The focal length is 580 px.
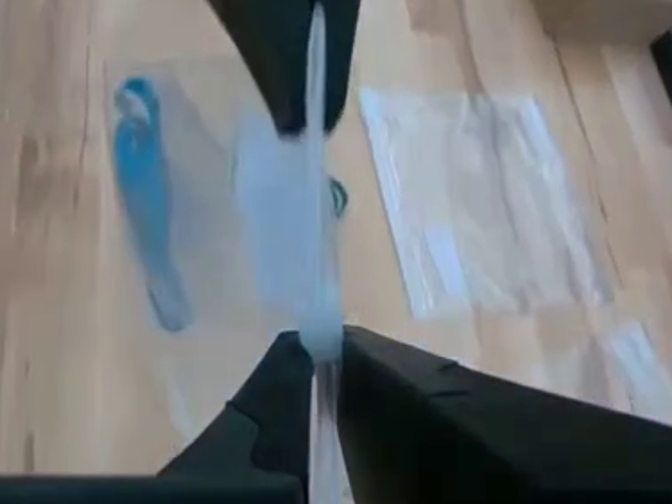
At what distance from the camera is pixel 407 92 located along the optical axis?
1.379 feet

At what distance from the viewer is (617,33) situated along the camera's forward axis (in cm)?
50.5

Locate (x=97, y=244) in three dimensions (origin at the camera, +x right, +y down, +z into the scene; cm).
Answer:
(-13.0, -0.4, 30.2)

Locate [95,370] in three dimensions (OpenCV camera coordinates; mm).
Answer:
(-121, 60, 279)

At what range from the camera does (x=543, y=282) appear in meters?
0.399

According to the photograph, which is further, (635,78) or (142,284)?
(635,78)

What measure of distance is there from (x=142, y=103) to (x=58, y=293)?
0.129 m

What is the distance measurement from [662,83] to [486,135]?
197 mm

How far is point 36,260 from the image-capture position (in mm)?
288

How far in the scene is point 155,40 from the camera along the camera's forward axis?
0.363 metres

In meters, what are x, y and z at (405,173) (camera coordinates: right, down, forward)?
(0.044, -0.052, 0.393)

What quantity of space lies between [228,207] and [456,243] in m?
0.149

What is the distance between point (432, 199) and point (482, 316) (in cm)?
8.1

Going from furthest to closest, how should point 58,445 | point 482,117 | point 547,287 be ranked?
point 482,117 > point 547,287 > point 58,445

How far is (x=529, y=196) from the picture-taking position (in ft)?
1.389

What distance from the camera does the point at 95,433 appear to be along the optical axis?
10.60 inches

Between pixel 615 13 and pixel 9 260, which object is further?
pixel 615 13

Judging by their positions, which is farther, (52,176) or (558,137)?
(558,137)

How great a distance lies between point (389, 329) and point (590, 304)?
0.148m

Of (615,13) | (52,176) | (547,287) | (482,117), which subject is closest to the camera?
(52,176)

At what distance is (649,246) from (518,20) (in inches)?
8.02

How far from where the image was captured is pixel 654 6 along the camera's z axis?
1.589 ft

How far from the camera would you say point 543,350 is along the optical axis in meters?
0.379
